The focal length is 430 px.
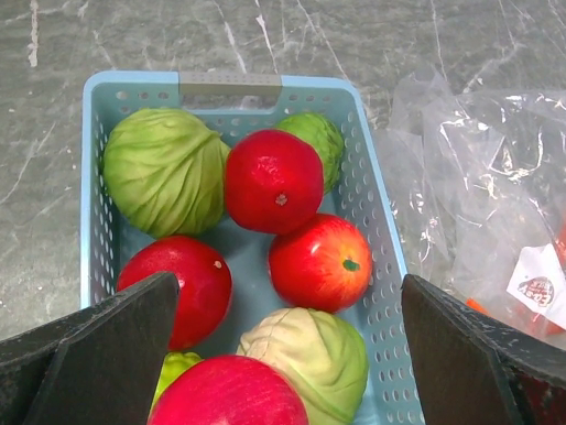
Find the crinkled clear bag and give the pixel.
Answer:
(493, 185)

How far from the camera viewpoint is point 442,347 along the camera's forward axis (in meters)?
0.10

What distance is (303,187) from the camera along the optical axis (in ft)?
0.93

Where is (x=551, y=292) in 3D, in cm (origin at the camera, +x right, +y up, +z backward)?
(18.9, -5.6, -29.0)

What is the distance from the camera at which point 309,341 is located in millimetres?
257

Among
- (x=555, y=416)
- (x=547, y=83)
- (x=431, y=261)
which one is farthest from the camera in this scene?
(x=547, y=83)

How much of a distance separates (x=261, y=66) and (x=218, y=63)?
0.145 feet

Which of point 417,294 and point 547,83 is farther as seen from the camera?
point 547,83

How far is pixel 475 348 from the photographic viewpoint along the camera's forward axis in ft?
0.28

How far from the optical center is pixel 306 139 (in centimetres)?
34.0

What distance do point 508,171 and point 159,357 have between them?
45.1cm

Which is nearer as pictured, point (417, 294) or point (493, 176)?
point (417, 294)

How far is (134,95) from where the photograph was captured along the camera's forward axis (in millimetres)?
327

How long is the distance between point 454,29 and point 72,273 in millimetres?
524

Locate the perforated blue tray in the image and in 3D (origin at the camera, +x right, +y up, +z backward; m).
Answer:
(378, 239), at (0.073, -0.021, -0.327)

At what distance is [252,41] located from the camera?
0.47 m

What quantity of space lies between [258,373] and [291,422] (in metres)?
0.03

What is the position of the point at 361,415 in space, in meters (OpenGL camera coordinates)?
(0.063, -0.161, -0.331)

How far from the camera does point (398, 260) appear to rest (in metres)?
0.30
